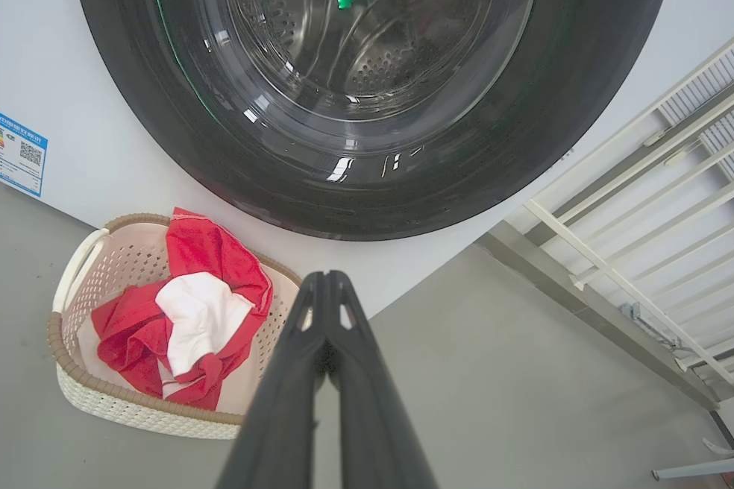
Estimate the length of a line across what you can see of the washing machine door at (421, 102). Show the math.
Actual size: about 44.8 cm
Opposite edges: (126, 102), (609, 102)
Size in the image = 609 - 126 = 483 px
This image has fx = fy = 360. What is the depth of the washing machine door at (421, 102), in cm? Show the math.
Depth = focal length * actual size / size in the image = 360 * 44.8 / 483 = 33.4 cm
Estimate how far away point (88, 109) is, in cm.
39.6
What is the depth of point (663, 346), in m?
1.567
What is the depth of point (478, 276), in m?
1.198
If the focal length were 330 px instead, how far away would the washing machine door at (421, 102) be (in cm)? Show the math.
Depth = focal length * actual size / size in the image = 330 * 44.8 / 483 = 30.6 cm
